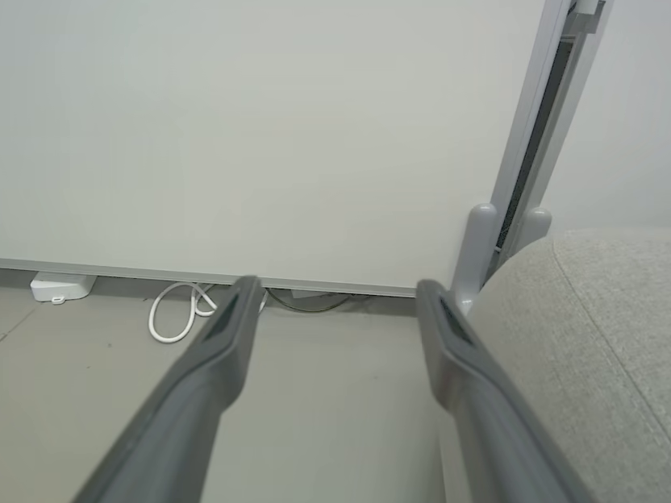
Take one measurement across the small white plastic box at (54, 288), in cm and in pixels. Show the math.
Real size ≈ 10.2 cm
Opposite edges: (30, 287), (90, 290)
Apparent size = sqrt((90 - 30)^2 + (290 - 287)^2) = 60 px
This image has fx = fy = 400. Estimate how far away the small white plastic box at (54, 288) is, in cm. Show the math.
Depth = focal length * real size / apparent size = 400 * 10.2 / 60 = 68.0 cm
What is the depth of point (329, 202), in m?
0.596
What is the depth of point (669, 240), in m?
0.279
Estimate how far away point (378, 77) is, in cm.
49.5
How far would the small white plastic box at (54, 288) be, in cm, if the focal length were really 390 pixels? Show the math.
Depth = focal length * real size / apparent size = 390 * 10.2 / 60 = 66.3 cm
